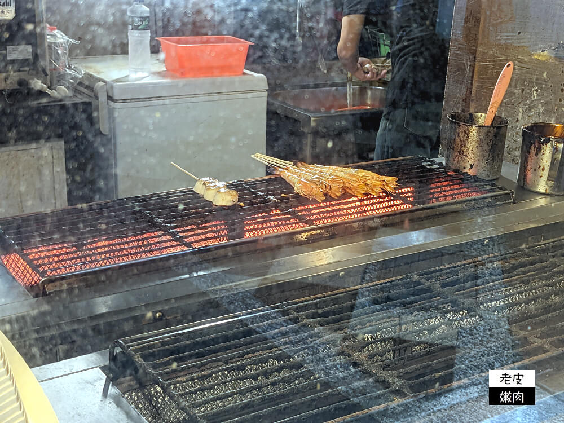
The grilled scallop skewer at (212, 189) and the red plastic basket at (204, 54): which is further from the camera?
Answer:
red plastic basket
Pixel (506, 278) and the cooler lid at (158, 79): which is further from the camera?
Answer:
cooler lid at (158, 79)
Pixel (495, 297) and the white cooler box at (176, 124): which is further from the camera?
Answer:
white cooler box at (176, 124)
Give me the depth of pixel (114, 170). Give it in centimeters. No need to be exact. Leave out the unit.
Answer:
271
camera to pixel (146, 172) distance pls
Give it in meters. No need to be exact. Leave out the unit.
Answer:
2.74
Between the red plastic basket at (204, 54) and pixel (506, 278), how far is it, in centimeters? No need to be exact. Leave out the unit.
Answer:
135
